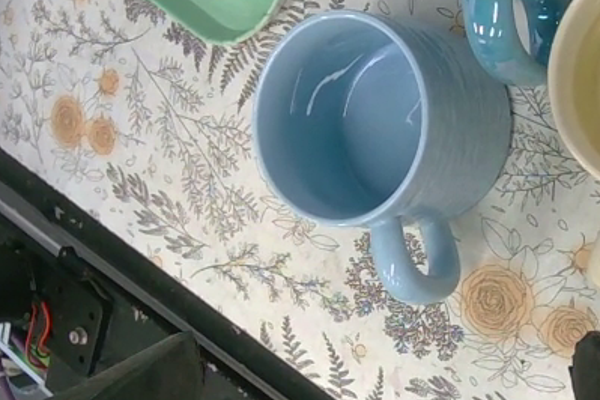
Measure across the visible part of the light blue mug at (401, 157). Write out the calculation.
Real size ~ 11.8 cm
Edge pixels: (256, 101), (487, 191)
Apparent size = sqrt((487 - 256)**2 + (191 - 101)**2) = 248 px
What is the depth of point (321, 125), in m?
0.34
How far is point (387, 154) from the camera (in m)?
0.36
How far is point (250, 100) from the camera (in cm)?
40.5
